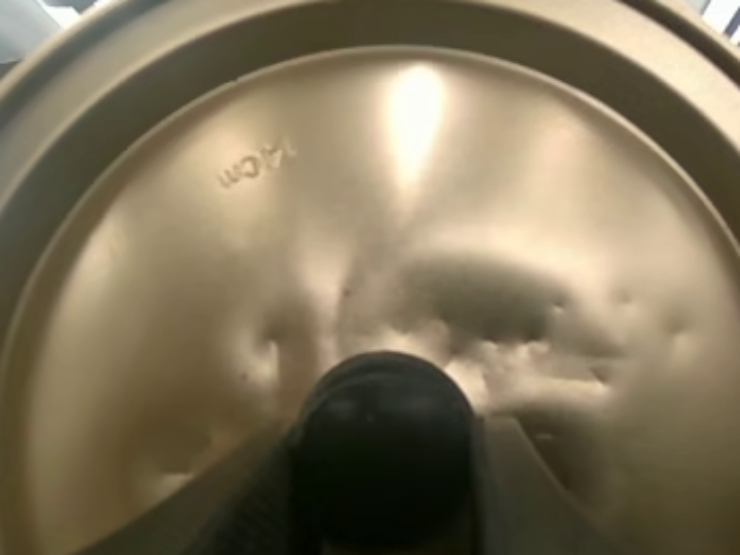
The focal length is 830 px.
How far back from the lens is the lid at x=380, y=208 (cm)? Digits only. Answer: 15.0
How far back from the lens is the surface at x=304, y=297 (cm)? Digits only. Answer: 14.9
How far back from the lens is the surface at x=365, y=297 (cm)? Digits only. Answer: 14.8
